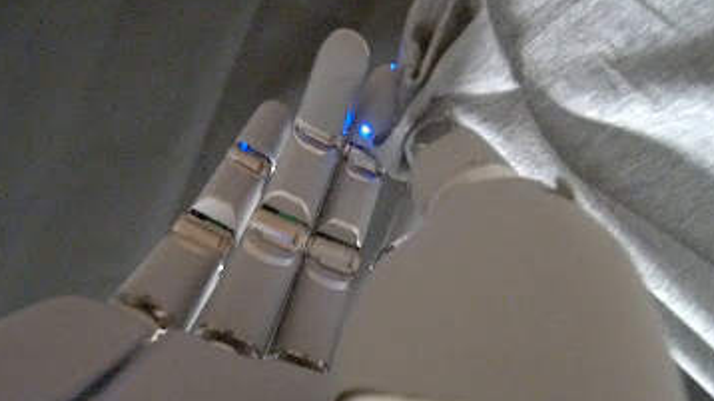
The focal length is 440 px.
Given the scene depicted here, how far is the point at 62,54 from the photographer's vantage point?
1.304 ft

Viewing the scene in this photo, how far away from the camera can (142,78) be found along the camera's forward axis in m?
0.41

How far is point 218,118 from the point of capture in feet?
1.38

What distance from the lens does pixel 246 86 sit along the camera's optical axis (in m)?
0.42

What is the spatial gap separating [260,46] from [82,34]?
15.6cm

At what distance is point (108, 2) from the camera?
0.39 m

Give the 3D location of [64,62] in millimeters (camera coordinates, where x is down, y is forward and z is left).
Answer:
(-113, 399, 264)

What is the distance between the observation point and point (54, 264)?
0.44 m

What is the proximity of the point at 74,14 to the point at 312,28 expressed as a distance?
207 mm

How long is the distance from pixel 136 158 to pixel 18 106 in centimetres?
11.0

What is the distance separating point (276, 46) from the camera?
0.41 metres

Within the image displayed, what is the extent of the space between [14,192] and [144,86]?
0.16 metres

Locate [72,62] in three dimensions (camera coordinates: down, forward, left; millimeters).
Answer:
(-113, 399, 257)

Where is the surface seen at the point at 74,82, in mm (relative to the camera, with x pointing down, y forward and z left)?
(-98, 403, 258)

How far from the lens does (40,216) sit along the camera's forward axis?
425 mm

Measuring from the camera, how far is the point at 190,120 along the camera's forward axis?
41.9 centimetres
